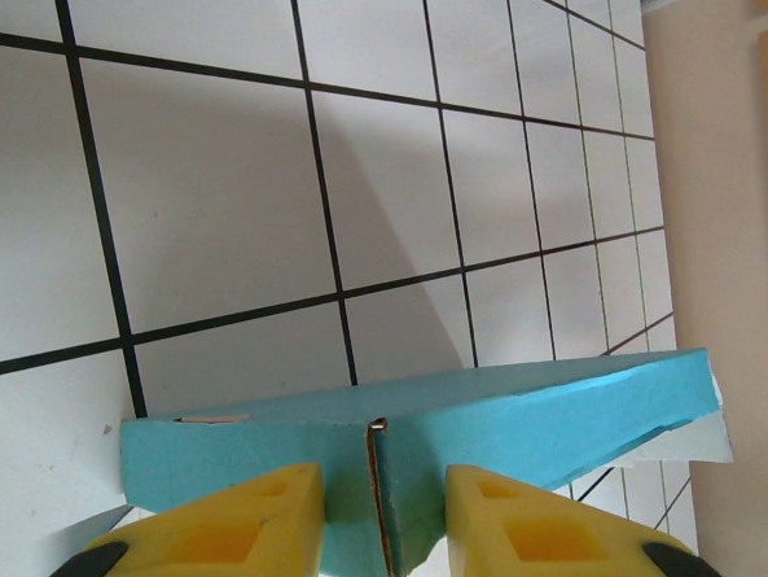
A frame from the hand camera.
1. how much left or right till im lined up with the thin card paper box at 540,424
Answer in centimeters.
3.8 centimeters to the right, roughly.
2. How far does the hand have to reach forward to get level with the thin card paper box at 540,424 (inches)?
Looks like 1.1 inches.
